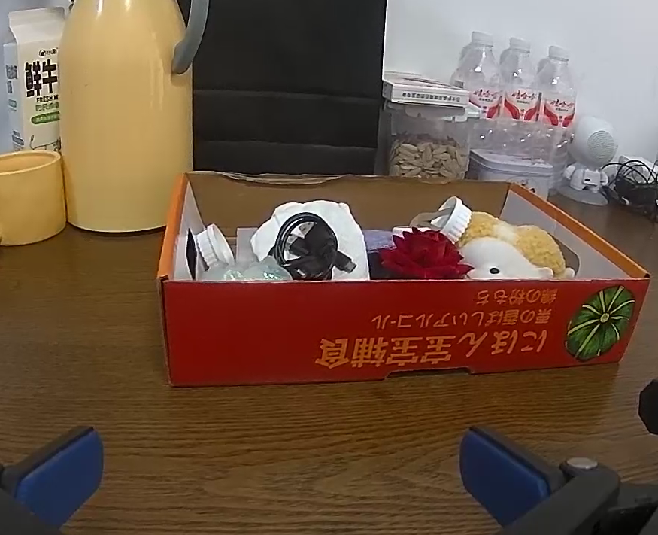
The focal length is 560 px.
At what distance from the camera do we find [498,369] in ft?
1.182

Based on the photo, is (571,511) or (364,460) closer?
(571,511)

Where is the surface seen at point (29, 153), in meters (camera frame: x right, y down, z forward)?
(-0.322, -0.128, 0.541)

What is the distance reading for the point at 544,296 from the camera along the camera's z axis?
0.339m

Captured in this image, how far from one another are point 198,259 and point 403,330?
7.31 inches

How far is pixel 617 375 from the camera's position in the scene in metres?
0.368

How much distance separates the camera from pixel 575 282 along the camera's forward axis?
339 millimetres

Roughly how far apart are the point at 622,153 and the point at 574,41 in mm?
213

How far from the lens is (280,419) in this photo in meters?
0.304

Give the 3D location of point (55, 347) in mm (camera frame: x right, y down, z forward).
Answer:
(-186, 53, 348)

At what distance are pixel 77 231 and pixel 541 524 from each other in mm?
551

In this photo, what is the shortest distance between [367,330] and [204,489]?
13.0 centimetres

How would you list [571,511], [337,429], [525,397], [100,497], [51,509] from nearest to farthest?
[571,511], [51,509], [100,497], [337,429], [525,397]

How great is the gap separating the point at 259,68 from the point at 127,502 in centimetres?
53.3

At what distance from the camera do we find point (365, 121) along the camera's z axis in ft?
2.205

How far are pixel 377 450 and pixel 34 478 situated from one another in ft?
0.717

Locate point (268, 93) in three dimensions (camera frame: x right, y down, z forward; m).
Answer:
(-0.070, -0.209, 0.650)

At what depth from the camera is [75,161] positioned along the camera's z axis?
0.510 meters

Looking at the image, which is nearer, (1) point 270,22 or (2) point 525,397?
(2) point 525,397

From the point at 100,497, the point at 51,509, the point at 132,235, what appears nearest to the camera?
the point at 51,509

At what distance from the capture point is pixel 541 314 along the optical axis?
345 millimetres

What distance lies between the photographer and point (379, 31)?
24.59 inches

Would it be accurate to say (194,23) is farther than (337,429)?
Yes
